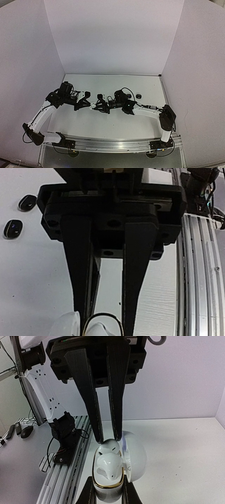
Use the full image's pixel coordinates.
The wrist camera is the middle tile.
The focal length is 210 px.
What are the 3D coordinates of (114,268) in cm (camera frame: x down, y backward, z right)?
(3.6, -46.0, 0.5)

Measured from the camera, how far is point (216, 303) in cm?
42.0

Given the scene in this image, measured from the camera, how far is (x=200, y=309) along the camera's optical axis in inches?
16.24

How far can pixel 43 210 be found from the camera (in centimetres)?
14.1

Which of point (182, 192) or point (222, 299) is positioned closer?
point (182, 192)

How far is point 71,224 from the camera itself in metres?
0.125

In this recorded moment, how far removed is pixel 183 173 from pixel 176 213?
24.25 inches

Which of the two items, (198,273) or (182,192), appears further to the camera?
(198,273)

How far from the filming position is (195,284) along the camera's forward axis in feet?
1.473

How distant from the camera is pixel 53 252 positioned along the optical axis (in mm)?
472

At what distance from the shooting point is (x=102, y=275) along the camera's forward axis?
44.8 centimetres

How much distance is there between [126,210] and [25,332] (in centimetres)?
34.8

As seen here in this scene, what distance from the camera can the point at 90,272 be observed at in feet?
0.405

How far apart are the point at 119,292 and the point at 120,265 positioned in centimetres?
6.4

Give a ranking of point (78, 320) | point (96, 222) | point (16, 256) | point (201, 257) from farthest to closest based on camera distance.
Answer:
point (201, 257)
point (16, 256)
point (96, 222)
point (78, 320)

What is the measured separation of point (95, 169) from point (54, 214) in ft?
0.181

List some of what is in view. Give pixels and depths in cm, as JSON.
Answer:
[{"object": "aluminium rail", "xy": [200, 331], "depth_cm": 38.5}]

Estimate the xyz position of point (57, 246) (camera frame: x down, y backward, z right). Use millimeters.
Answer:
(-13, -483, -129)
